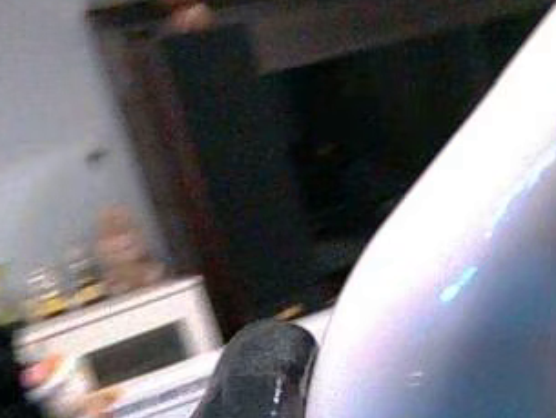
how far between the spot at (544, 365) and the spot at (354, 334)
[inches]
0.6 inches
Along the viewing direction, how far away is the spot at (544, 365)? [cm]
5.8 centimeters
